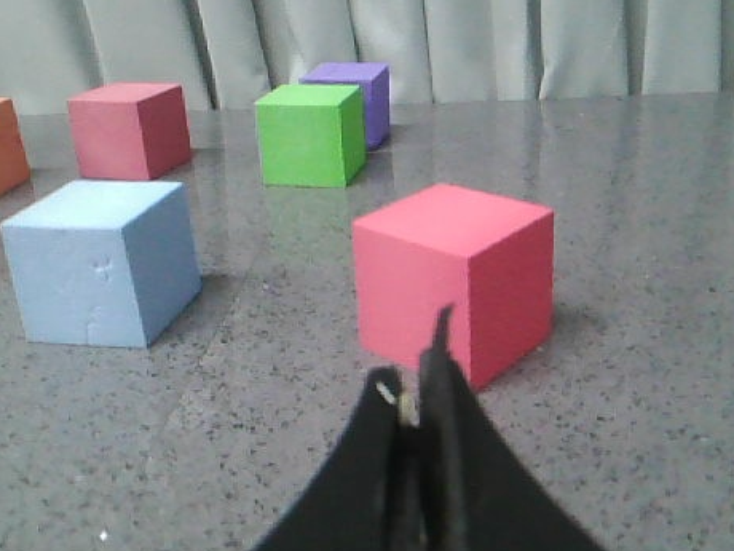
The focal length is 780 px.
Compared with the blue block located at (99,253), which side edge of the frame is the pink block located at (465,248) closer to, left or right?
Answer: Right
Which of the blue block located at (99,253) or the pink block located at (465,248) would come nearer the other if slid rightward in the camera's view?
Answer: The blue block
